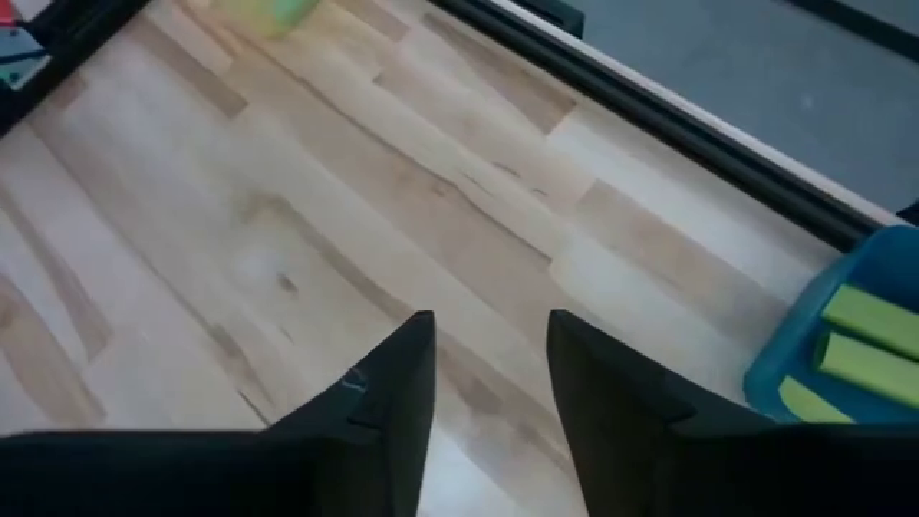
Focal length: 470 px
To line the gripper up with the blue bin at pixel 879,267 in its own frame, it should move 10 inches to the right and 2 inches down.
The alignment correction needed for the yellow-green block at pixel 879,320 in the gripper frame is 10 inches to the right and 3 inches down.
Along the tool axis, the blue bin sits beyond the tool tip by 6 inches.
